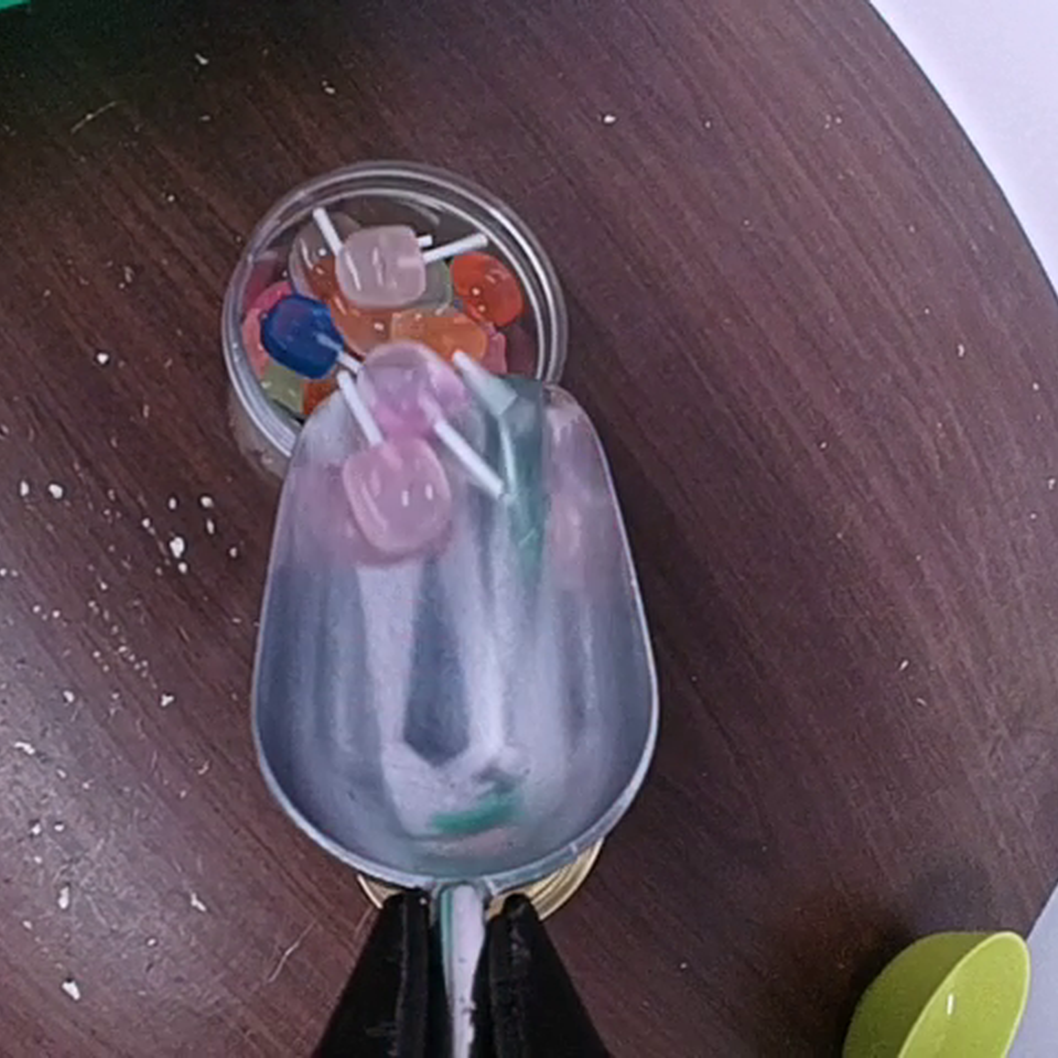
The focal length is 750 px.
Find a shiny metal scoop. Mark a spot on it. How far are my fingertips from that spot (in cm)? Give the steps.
Where the fingertips would meet: pixel (459, 924), depth ≈ 9.2 cm
Shiny metal scoop: pixel (459, 682), depth ≈ 10.5 cm
Ahead = object depth - fingertip depth = 10.5 - 9.2 = 1.3 cm
Right of the fingertips ≈ 0.0 cm
Down from the fingertips ≈ -3.2 cm
Distance = √(ahead² + right² + down²) = √(1.3² + 0.0² + (-3.2)²) = 3.5 cm
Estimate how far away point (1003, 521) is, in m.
0.32
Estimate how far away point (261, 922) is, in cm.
20.1
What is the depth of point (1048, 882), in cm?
32.5
